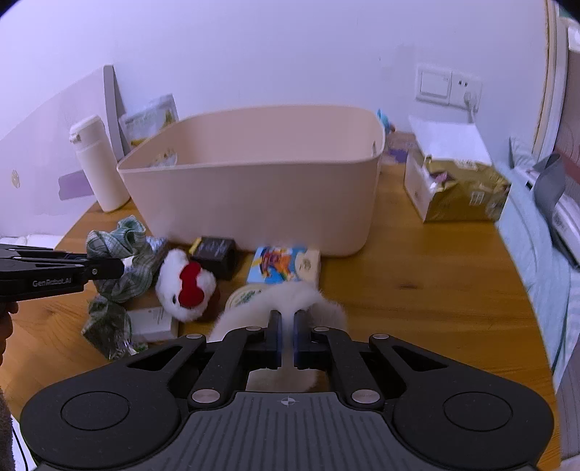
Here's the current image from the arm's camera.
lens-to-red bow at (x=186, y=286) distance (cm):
21
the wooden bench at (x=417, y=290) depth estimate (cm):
25
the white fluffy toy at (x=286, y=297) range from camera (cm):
14
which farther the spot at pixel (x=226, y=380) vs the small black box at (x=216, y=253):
small black box at (x=216, y=253)
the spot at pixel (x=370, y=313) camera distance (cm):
24
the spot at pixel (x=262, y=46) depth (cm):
48
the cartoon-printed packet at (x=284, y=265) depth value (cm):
26
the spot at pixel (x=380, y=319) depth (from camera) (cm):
23
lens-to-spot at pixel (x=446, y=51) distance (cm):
40
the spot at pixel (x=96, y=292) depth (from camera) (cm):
28
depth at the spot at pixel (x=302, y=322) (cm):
11
